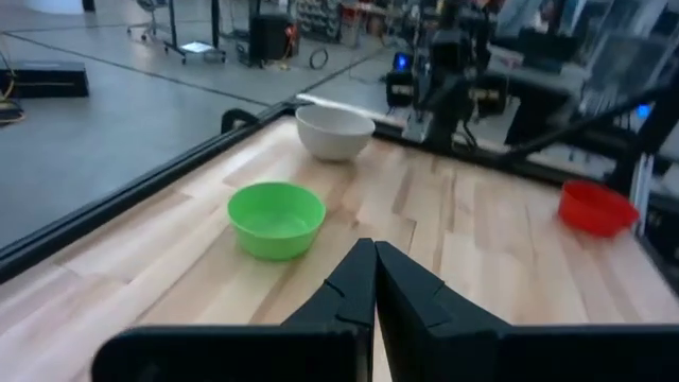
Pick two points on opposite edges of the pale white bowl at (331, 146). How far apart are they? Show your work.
Physical span ≈ 13.1 cm
Edges: (297, 128), (368, 141)
Span in the image = √((368 - 297)² + (141 - 128)²) = 72 px
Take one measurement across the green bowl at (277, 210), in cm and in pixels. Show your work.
Physical span ≈ 11.2 cm
Edges: (231, 221), (321, 221)
Span in the image = 321 - 231 = 90 px
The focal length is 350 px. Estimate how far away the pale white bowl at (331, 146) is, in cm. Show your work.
Depth = focal length · physical span / span in the image = 350 · 13.1 / 72 = 63.7 cm
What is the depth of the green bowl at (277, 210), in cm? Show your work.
Depth = focal length · physical span / span in the image = 350 · 11.2 / 90 = 43.6 cm
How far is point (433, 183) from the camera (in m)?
0.646
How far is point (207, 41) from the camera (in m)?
4.062
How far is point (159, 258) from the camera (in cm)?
36.0
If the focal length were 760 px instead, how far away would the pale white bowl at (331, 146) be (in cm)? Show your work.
Depth = focal length · physical span / span in the image = 760 · 13.1 / 72 = 138.3 cm
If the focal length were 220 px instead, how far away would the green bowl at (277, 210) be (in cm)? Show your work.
Depth = focal length · physical span / span in the image = 220 · 11.2 / 90 = 27.4 cm
